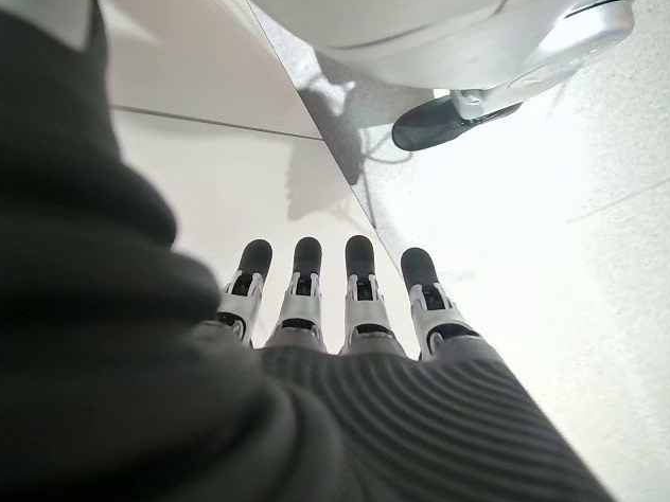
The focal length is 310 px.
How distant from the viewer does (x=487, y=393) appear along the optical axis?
0.066 meters

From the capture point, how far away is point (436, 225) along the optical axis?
54.0 cm

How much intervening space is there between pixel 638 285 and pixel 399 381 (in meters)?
0.620

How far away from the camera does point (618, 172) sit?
485mm

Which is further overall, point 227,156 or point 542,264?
point 542,264

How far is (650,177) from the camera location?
1.562 feet

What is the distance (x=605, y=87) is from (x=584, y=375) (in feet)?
1.406

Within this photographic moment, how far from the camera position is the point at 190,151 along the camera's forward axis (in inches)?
7.91

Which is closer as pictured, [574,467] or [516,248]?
[574,467]

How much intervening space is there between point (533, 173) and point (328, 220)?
35.2 centimetres

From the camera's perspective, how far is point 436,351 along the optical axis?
8.6 cm

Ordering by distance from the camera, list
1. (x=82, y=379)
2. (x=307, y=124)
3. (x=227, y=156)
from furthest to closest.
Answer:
(x=307, y=124) → (x=227, y=156) → (x=82, y=379)

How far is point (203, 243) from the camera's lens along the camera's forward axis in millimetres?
175

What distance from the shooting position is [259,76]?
37.3cm

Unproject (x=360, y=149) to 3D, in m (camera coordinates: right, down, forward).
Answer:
(0.043, -0.172, 0.541)

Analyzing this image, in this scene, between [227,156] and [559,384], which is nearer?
[227,156]

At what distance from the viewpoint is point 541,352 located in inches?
20.91

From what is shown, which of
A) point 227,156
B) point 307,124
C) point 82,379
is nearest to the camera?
point 82,379

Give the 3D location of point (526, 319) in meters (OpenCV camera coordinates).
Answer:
(0.305, 0.110, 0.532)

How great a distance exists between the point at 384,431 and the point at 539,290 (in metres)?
0.569

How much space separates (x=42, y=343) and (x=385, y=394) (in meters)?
0.056

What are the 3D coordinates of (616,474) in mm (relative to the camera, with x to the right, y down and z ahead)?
(458, 365, 529)

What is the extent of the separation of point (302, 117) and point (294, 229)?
0.248 meters
